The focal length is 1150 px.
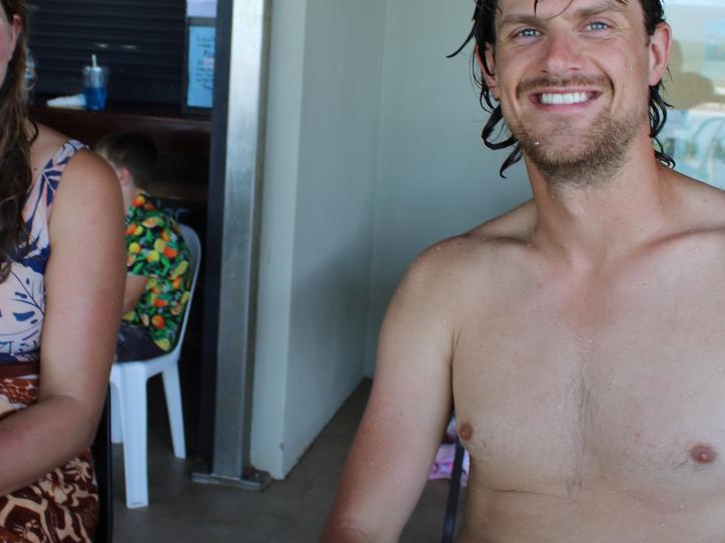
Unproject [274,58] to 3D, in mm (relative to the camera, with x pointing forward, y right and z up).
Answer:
(3672, -282, 687)

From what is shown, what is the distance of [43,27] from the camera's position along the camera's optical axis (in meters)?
5.48

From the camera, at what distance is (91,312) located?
198 centimetres

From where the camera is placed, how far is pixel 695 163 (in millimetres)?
4718

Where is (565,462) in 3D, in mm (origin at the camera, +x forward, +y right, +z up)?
(1672, 290, -274)

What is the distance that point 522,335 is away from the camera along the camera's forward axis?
68.8 inches

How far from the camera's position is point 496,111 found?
1.98 m

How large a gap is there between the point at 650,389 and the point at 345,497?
1.54 ft

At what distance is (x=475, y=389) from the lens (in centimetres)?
175

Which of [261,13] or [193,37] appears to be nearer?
[261,13]

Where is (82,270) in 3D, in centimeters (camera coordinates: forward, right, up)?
(198, -49, 0)

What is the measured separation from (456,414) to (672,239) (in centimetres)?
42

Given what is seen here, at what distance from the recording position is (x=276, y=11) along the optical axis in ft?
11.9

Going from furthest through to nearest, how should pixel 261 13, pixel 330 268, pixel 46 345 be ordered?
pixel 330 268 → pixel 261 13 → pixel 46 345

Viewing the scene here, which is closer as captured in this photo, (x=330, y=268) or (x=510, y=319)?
(x=510, y=319)

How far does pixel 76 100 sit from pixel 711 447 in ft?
12.3

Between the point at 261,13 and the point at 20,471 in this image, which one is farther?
the point at 261,13

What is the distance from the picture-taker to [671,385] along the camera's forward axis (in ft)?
5.32

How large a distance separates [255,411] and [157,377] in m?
1.49

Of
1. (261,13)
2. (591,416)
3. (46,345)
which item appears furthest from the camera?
(261,13)

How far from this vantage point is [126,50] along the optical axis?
534 centimetres

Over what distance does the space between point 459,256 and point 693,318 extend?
384 mm

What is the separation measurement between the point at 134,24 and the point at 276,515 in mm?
2682
